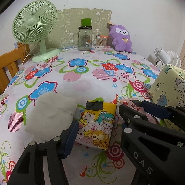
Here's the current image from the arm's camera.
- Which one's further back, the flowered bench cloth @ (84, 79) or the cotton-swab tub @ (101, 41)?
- The cotton-swab tub
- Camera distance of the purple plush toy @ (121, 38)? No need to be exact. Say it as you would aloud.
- Four hundred thirty-five millimetres
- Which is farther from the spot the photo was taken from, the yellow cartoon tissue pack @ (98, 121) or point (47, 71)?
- Point (47, 71)
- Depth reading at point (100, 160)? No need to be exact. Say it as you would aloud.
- Ninety-nine millimetres
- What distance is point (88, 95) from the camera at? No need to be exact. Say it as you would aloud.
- One hundred ninety-five millimetres
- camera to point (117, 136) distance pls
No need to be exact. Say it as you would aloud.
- One hundred twenty-seven millimetres
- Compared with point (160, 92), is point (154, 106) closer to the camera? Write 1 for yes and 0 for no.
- 1
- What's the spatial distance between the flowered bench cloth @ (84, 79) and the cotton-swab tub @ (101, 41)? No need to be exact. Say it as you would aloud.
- Three hundred seventy-seven millimetres
